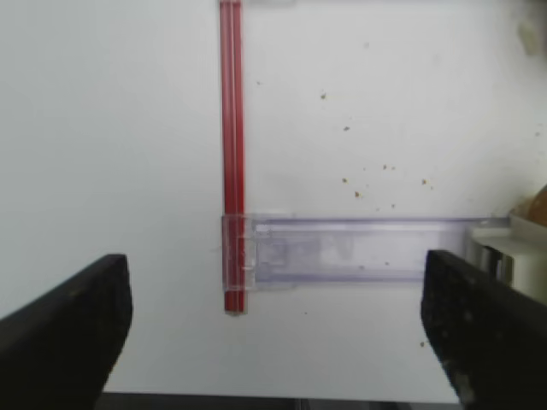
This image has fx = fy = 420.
Question: Which is nearer to the camera, would you say: the point at (44, 366) or the point at (167, 48)?
Answer: point at (44, 366)

Question: Which of these two is further from the camera: the point at (49, 303), the point at (287, 296)?
Answer: point at (287, 296)

Question: What's the depth of the point at (125, 125) in this frame, in inches?
Answer: 8.3

